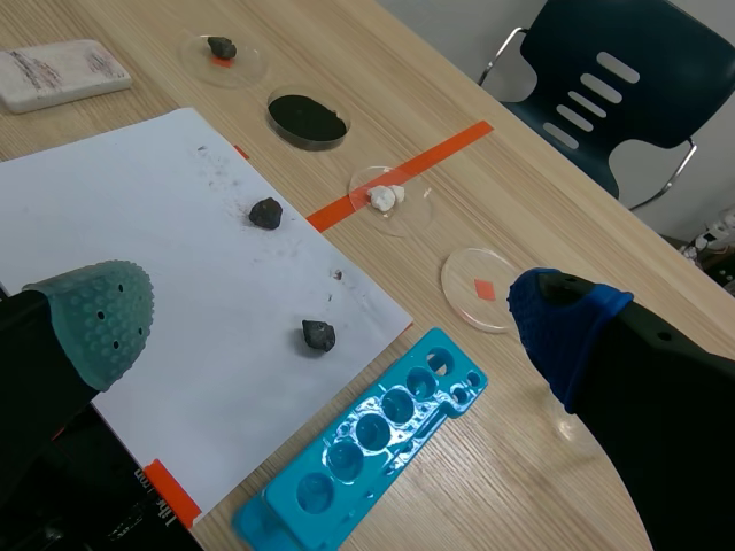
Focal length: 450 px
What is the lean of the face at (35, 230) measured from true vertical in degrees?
90 degrees
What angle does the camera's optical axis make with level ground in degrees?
52 degrees
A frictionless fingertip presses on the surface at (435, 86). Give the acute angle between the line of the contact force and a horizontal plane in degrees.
90 degrees
